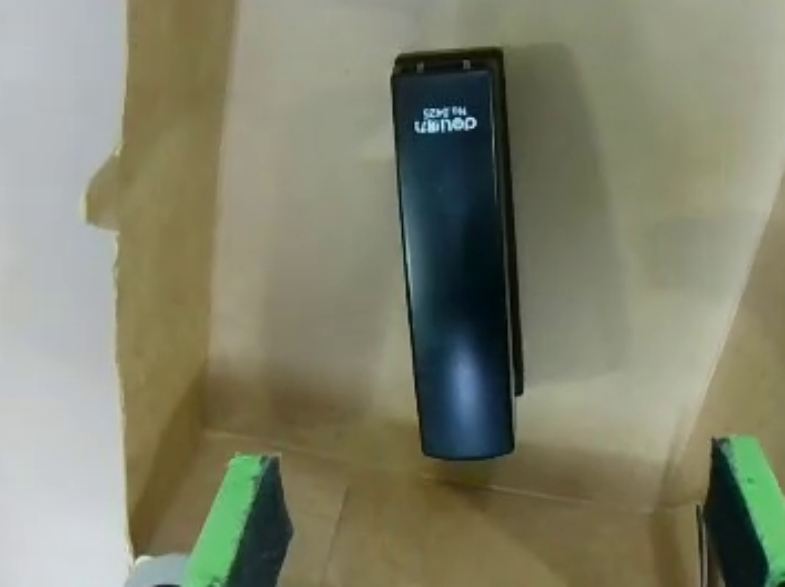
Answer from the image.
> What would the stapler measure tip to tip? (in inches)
4.7
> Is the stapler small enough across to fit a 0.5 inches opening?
no
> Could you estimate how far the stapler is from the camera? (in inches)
8.6
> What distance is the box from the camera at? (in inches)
8.8
